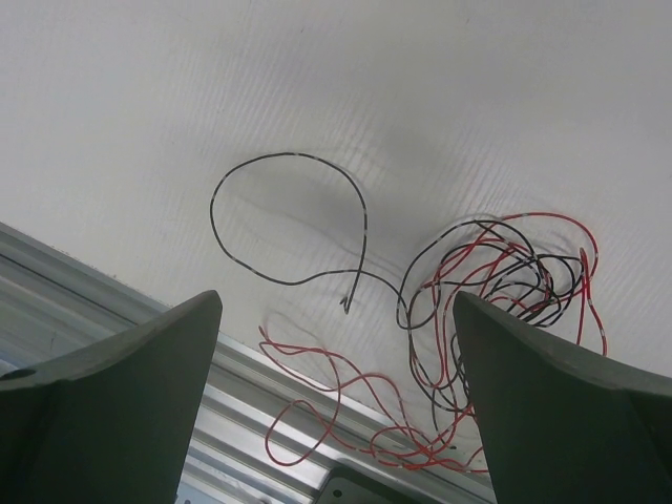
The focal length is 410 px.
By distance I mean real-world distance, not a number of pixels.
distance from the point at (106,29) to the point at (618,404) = 300 millimeters
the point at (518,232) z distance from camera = 221 millimeters
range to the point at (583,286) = 233 millimeters
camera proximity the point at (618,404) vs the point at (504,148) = the point at (618,404)
